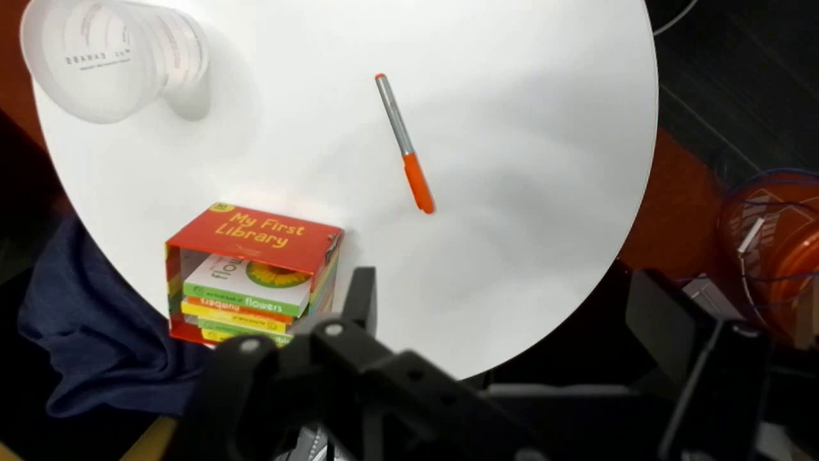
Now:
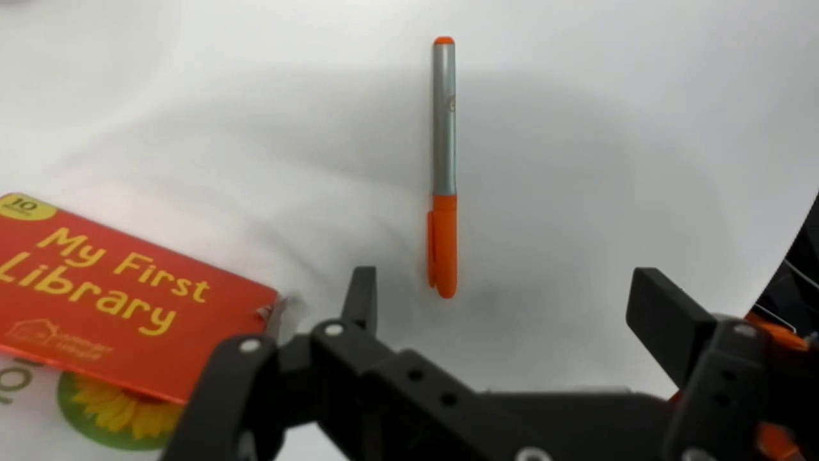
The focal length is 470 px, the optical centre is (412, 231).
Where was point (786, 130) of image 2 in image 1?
[605, 61]
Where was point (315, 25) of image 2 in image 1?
[318, 88]
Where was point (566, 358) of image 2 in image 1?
[522, 240]
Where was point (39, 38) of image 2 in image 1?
[212, 129]
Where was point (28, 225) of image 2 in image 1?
[224, 213]
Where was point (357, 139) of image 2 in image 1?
[355, 137]
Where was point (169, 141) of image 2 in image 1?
[272, 161]
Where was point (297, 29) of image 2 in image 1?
[311, 92]
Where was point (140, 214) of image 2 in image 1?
[268, 200]
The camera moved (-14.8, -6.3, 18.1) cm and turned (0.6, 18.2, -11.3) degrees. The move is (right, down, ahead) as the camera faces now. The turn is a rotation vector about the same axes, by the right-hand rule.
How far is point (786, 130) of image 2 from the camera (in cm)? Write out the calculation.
Match in image 1: (605, 61)
Lens distortion: small
Corrected for the turn = (605, 61) rotated by (-0.6, -18.2, 11.3) degrees = (472, 104)
Parallax in x = 472 − 786 = -314 px
Pixels from centre = 472 − 412 = 60 px
Depth = (focal length × move right − pixels from centre × move ahead) / parallax = (470 × (-14.8) − 60 × 18.1) / (-314) = (-6956 − 1086) / (-314) = -8042 / (-314) = 25.6 cm
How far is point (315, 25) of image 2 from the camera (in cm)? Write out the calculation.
Match in image 1: (318, 88)
Lens distortion: small
Corrected for the turn = (318, 88) rotated by (-0.6, -18.2, 11.3) degrees = (183, 44)
Parallax in x = 183 − 315 = -132 px
Pixels from centre = 183 − 412 = -229 px
Depth = (focal length × move right − pixels from centre × move ahead) / parallax = (470 × (-14.8) − (-229) × 18.1) / (-132) = (-6956 − (-4144.9)) / (-132) = -2811.1 / (-132) = 21.3 cm
